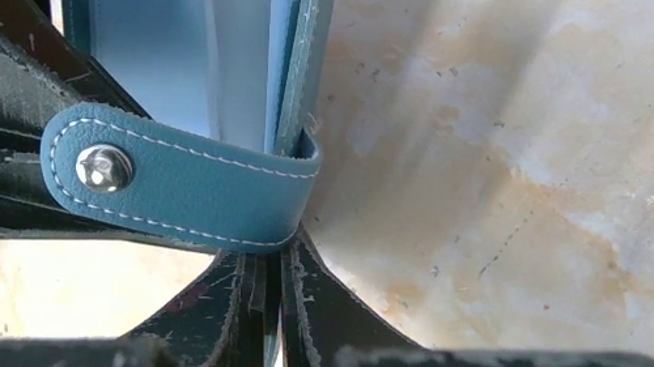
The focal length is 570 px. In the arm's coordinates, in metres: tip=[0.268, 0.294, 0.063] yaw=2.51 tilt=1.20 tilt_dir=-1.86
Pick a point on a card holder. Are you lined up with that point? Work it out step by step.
Card holder: at (236, 149)
Spot straight below the gripper: (373, 239)
Offset right in the picture ≈ 0.028 m (as if seen from straight overhead; perspective puts the point's pixel left of the landing spot)
Offset up in the picture ≈ 0.011 m
Picture right, in the arm's axes = (cos(yaw), sin(yaw)) = (cos(2.51), sin(2.51)) = (-0.807, 0.590)
Picture up, in the arm's axes = (-sin(yaw), cos(yaw)) = (-0.590, -0.807)
Move = offset right × picture right + offset up × picture up = 0.028 × (-0.807, 0.590) + 0.011 × (-0.590, -0.807) = (-0.029, 0.008) m
Goal = tip + move = (0.268, 0.294) + (-0.029, 0.008) = (0.239, 0.302) m
Length of the move = √((-0.029)² + 0.008²) = 0.030 m
Lined up (within 0.02 m)? 0.030 ≥ 0.02, so no
